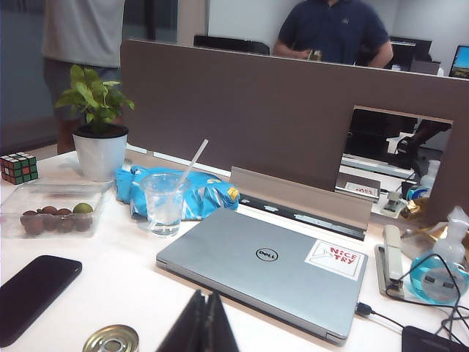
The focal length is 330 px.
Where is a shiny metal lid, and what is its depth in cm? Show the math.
Position in the image: (111, 339)
Opposite edges: (88, 338), (138, 338)
Size in pixels = 138 − 88 = 50 px
Actual size ≈ 5.2 cm
Distance from the camera = focal length × actual size / size in pixels = 330 × 5.2 / 50 = 34.3 cm
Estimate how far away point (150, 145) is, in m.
1.09
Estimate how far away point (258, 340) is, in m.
0.45
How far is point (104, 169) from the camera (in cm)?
85.8
